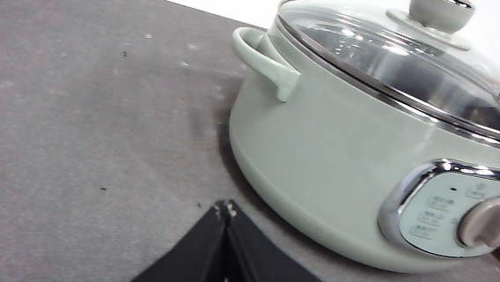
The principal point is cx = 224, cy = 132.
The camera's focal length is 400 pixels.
(1) The camera defines the axes x forward, y left, z up. What's the position of the knob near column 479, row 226 relative to it in m?
Solution: (0.265, -0.168, -0.062)
